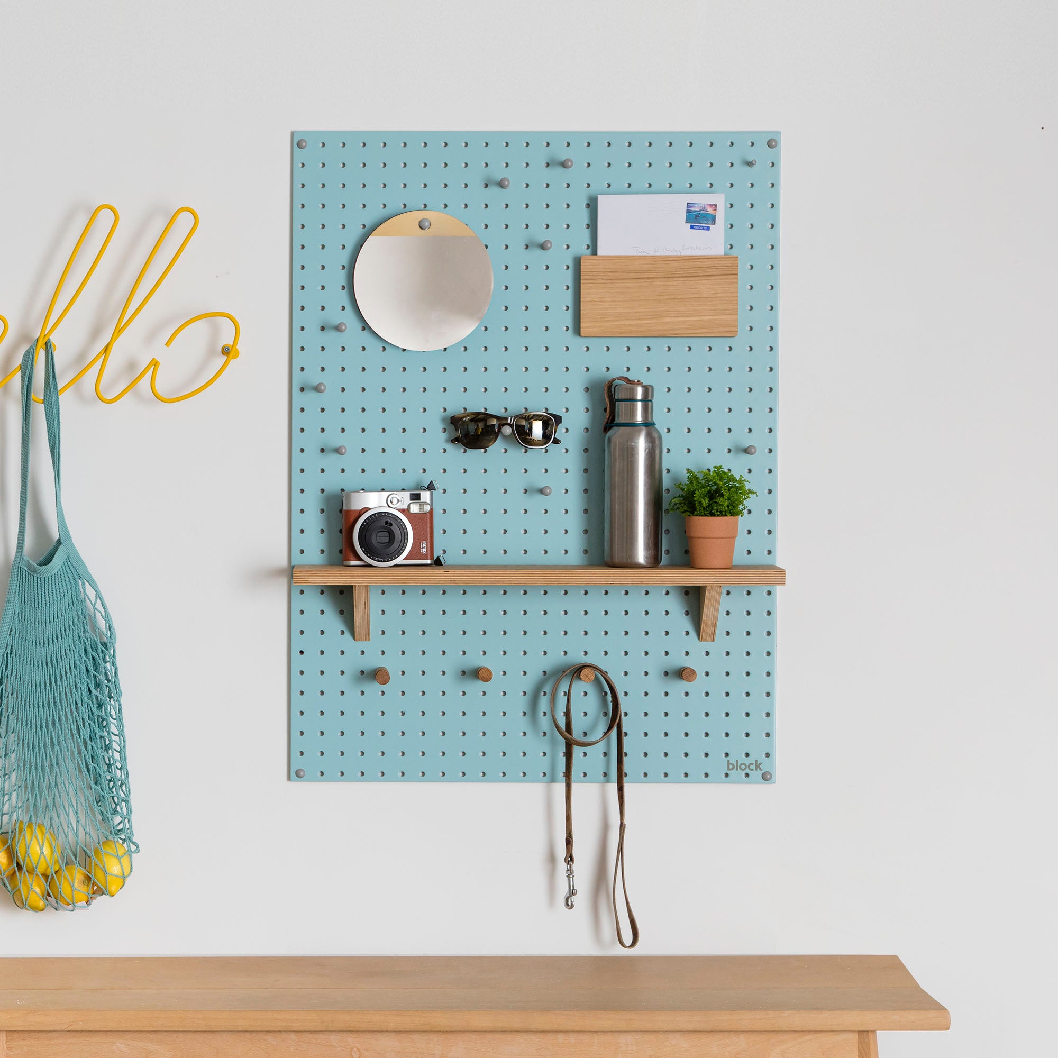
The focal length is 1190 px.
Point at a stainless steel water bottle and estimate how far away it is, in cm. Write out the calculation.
Pixel: (631, 475)
Endpoints: (629, 380), (634, 564)
Span in pixels = sqrt((634 - 629)**2 + (564 - 380)**2) = 184 px
Physical span ~ 22.4 cm
Depth = focal length * physical span / span in pixels = 1190 * 22.4 / 184 = 144.9 cm
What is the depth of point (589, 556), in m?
1.50
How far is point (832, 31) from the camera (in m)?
1.49
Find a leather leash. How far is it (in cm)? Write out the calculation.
Pixel: (568, 780)
Endpoints: (581, 663), (623, 947)
Span in pixels = sqrt((623 - 581)**2 + (947 - 663)**2) = 287 px
Physical span ~ 35.5 cm
Depth = focal length * physical span / span in pixels = 1190 * 35.5 / 287 = 147.2 cm
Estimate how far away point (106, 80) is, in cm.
149.9
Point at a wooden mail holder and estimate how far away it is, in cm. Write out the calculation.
Pixel: (659, 296)
Endpoints: (581, 296), (737, 296)
Span in pixels = 737 - 581 = 156 px
Physical span ~ 19.5 cm
Depth = focal length * physical span / span in pixels = 1190 * 19.5 / 156 = 148.8 cm
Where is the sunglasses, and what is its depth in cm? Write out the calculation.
Pixel: (507, 426)
Endpoints: (456, 428), (557, 428)
Span in pixels = 557 - 456 = 101 px
Physical span ~ 12.5 cm
Depth = focal length * physical span / span in pixels = 1190 * 12.5 / 101 = 147.3 cm
